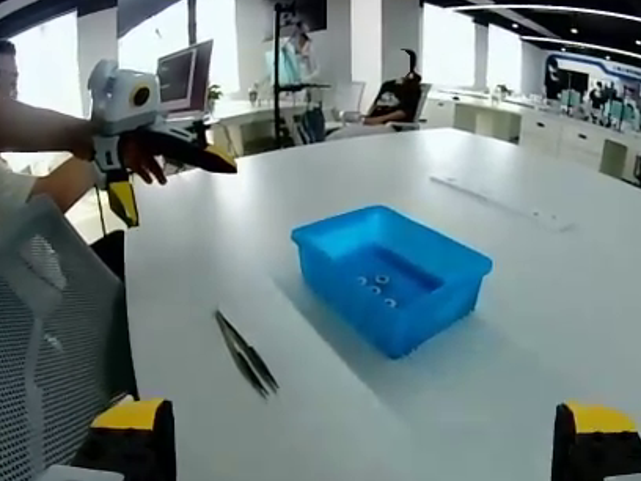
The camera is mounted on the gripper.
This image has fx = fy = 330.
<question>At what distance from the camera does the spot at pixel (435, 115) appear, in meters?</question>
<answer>That's 3.109 m.</answer>
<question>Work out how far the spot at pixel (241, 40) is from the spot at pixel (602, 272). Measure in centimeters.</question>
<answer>It comes to 426.7 cm.</answer>
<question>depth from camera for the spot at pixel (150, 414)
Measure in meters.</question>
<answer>It's 0.089 m away.</answer>
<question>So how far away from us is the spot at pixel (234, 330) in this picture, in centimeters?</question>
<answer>Its depth is about 28.7 cm.</answer>
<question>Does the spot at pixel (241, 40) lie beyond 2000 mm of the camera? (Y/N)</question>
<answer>Y</answer>
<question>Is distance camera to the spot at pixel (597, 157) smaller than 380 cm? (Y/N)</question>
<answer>Y</answer>
